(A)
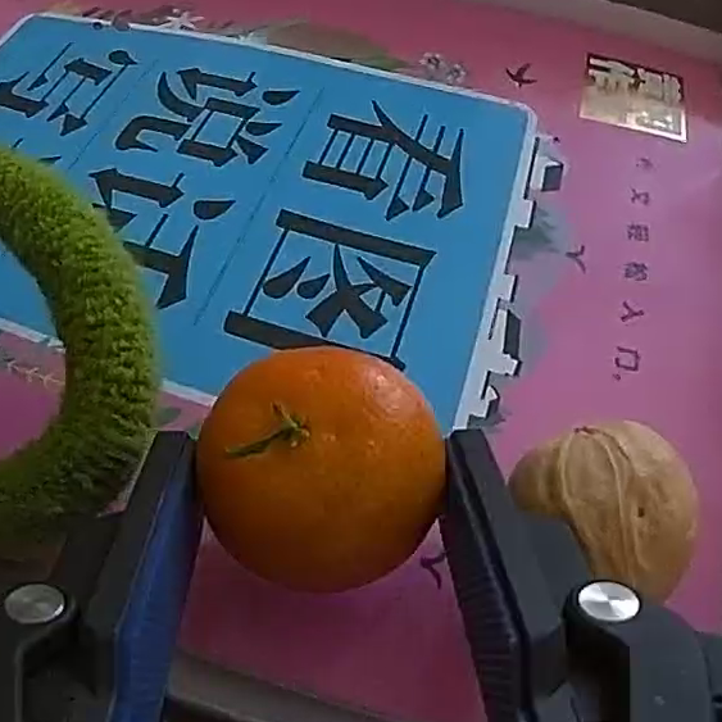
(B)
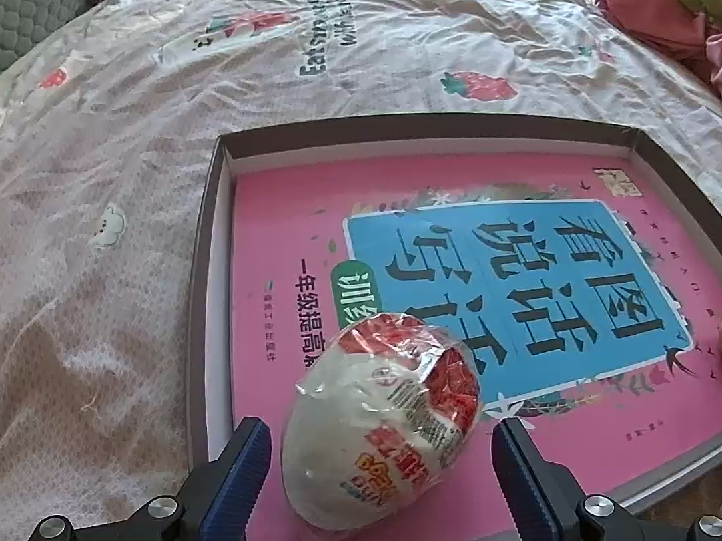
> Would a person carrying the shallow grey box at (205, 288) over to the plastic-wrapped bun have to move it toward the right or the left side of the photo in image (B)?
right
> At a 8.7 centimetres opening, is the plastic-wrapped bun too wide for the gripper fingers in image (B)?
No.
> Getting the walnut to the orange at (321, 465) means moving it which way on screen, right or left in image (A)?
left
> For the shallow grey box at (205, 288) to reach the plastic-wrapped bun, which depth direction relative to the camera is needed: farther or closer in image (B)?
closer
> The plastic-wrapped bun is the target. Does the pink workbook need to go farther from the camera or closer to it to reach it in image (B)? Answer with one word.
closer
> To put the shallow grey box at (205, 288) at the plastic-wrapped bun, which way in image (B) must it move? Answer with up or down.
down
